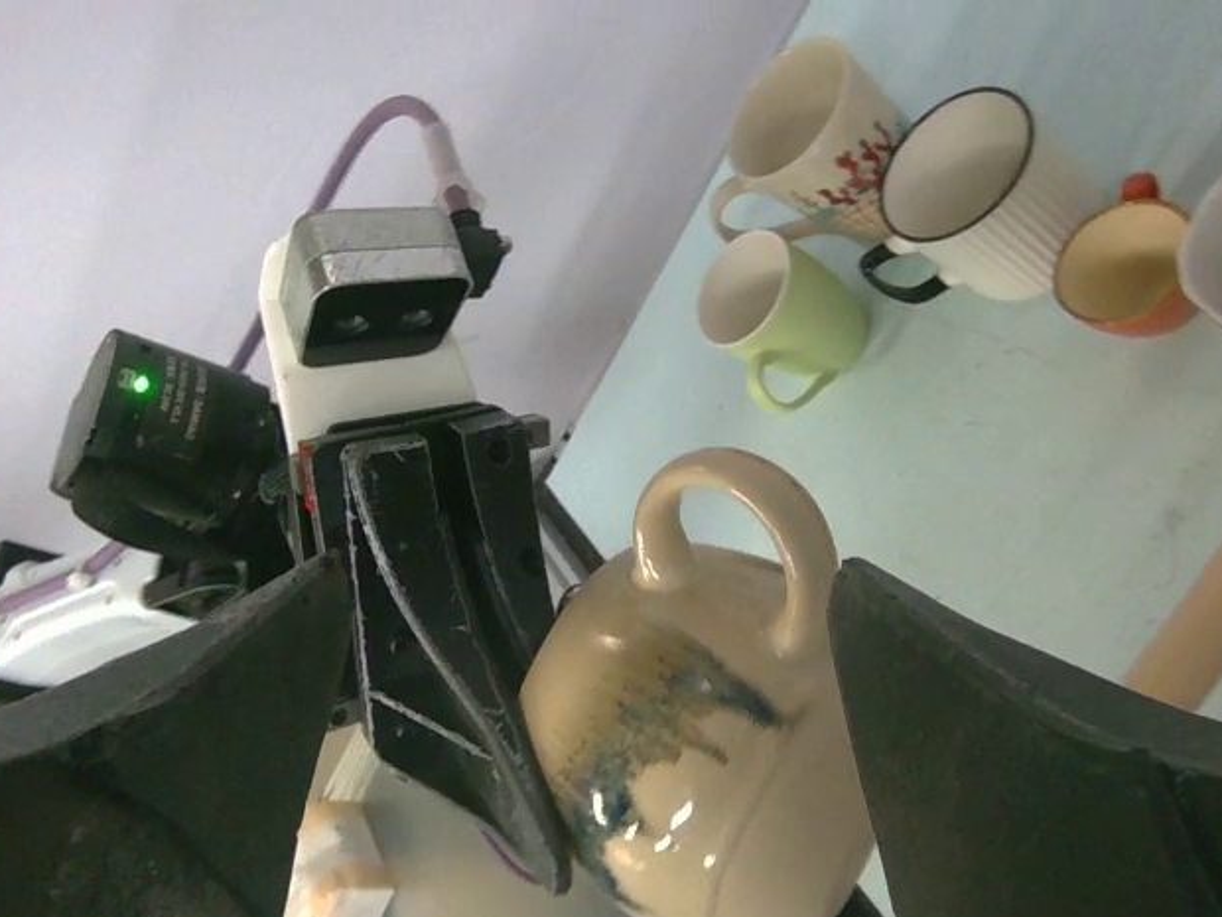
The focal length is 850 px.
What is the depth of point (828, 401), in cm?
60.8
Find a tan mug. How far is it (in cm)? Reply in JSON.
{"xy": [813, 139], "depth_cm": 53.4}
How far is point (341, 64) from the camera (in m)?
0.68
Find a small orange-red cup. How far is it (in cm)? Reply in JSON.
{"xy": [1120, 294], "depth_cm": 42.4}
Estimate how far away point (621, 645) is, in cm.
20.6
